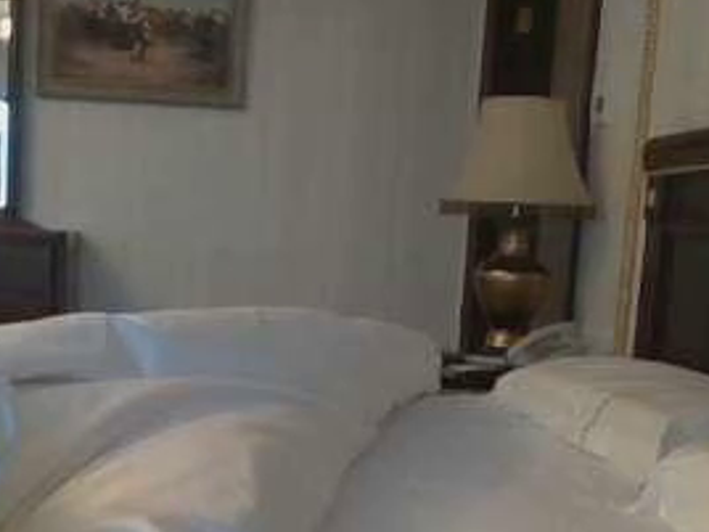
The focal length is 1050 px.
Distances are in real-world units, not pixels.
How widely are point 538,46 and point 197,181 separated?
4.604 ft

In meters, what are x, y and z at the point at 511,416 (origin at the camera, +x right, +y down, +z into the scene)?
(0.314, 0.307, 2.112)

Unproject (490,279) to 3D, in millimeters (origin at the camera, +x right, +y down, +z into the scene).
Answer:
(377, 44, 2982)

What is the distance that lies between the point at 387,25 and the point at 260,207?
34.12 inches

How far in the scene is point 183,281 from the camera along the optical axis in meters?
4.130

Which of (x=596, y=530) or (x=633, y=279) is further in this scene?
(x=633, y=279)

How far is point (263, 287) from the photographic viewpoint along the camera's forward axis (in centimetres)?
418.1

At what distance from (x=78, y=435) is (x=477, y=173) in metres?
2.146

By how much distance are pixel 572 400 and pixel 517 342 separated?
1.020 meters

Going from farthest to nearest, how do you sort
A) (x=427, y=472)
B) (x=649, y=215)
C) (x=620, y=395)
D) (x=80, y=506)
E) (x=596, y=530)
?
(x=649, y=215) > (x=620, y=395) > (x=427, y=472) > (x=596, y=530) > (x=80, y=506)

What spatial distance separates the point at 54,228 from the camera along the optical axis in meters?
3.641

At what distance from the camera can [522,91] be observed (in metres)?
4.144

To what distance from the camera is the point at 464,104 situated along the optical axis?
14.071 ft

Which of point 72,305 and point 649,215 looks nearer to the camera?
point 649,215

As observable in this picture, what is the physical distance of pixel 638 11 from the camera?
112.96 inches

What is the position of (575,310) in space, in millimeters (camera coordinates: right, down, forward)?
(643, 139, 3123)

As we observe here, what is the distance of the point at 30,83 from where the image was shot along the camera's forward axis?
3.999 meters

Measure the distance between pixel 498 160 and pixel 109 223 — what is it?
1.784 metres

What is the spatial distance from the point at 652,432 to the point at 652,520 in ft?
0.986

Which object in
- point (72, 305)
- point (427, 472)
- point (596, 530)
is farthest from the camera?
point (72, 305)

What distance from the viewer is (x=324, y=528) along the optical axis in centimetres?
122.8

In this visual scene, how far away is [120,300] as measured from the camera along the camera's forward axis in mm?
4091

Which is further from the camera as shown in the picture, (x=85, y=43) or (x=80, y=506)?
(x=85, y=43)
